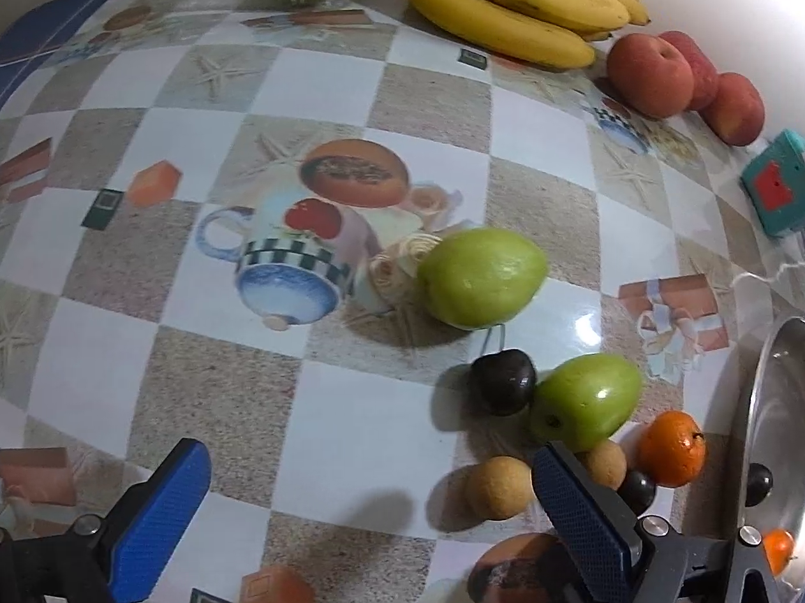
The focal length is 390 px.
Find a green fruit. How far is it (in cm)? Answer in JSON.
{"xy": [477, 279], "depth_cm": 13.4}
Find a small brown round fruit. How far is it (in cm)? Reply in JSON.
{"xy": [498, 486], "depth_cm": 12.7}
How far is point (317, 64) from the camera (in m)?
0.198
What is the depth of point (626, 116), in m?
0.215
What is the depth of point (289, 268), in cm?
16.5
